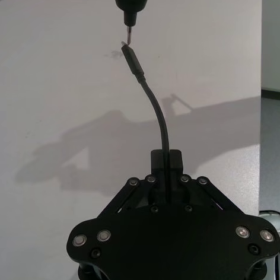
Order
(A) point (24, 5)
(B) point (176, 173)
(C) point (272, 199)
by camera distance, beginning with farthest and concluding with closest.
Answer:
(C) point (272, 199) → (A) point (24, 5) → (B) point (176, 173)

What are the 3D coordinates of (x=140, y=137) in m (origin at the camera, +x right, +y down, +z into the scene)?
(0.001, -0.003, 0.275)

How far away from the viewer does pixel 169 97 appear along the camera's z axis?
0.295m

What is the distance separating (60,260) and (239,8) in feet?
1.420

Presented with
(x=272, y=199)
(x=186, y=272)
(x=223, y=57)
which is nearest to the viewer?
(x=186, y=272)

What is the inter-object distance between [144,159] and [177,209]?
0.145m

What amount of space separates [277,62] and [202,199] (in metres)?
1.102

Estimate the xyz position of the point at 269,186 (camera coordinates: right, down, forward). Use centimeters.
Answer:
(57.4, 20.9, 98.8)

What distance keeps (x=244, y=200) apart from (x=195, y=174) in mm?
54

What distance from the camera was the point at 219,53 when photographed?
0.322 meters

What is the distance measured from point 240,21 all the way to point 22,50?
0.343 metres

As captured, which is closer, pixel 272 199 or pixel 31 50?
pixel 31 50

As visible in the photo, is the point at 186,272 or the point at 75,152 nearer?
the point at 186,272

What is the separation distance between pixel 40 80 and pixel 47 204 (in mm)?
179

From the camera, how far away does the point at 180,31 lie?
358mm

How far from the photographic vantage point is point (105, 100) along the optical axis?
30.9 cm

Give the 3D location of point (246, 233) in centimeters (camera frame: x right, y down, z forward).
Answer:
(4.8, 4.3, 10.3)

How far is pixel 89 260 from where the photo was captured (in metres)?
0.098

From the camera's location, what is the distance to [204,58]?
0.320 m

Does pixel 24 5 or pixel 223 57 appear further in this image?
pixel 24 5

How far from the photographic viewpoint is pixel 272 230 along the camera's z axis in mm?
103

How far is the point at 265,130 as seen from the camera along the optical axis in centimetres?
111.7

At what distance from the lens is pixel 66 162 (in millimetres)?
272
